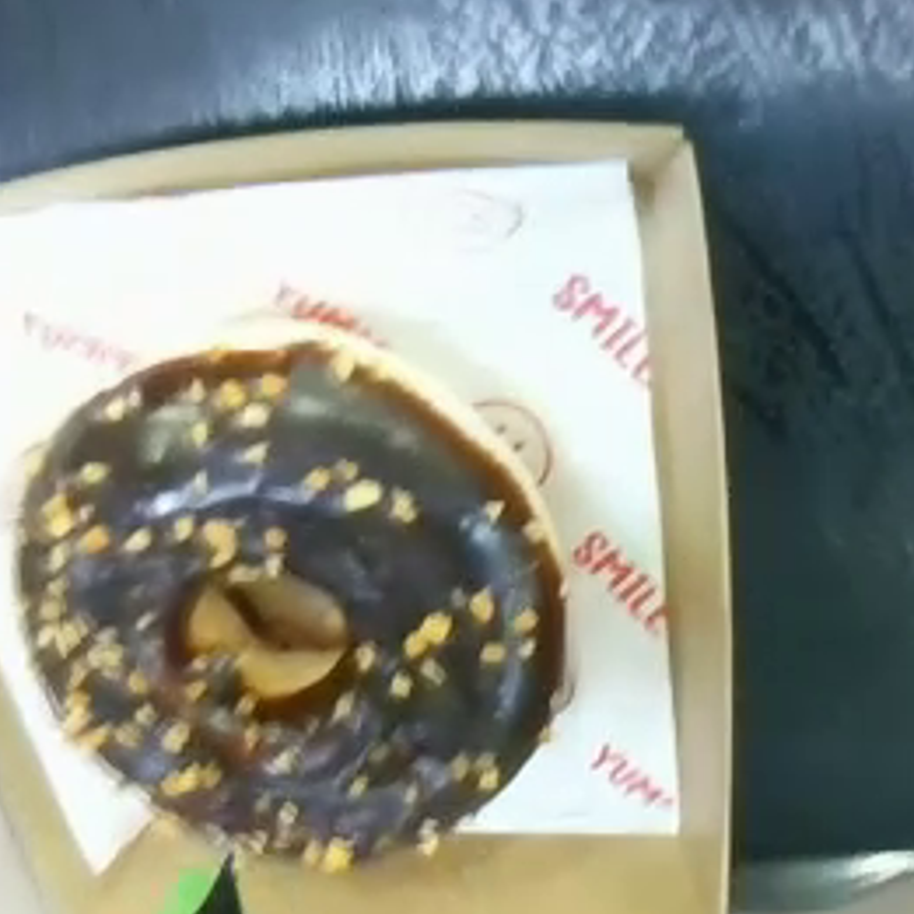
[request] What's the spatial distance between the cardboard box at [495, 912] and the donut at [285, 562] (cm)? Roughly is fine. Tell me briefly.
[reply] Straight line: 8 centimeters.
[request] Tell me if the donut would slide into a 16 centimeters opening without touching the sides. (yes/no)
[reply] Yes.
